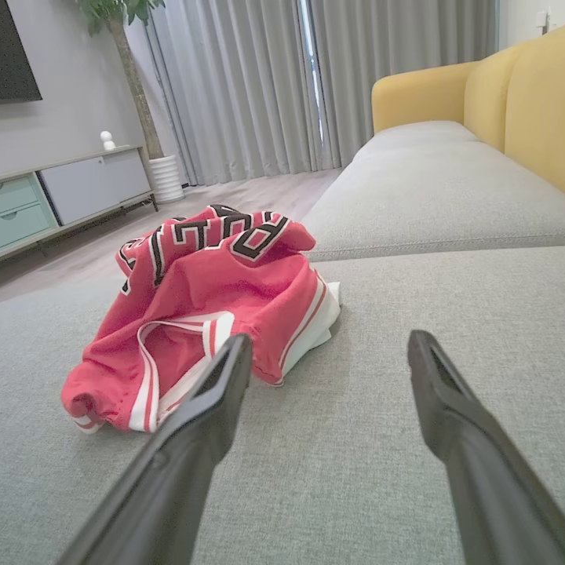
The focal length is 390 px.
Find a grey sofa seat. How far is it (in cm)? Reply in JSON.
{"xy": [437, 197], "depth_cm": 72.2}
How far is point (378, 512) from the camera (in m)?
0.187
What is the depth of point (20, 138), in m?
2.296
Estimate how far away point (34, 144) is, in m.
2.381
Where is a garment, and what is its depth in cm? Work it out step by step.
Location: (224, 281)
Endpoints: (84, 353), (313, 270)
Size in the image = sqrt((313 - 84)^2 + (353 - 270)^2) = 244 px
Physical size: about 18.2 cm
Distance = focal length * physical size / size in the image = 390 * 18.2 / 244 = 29.1 cm
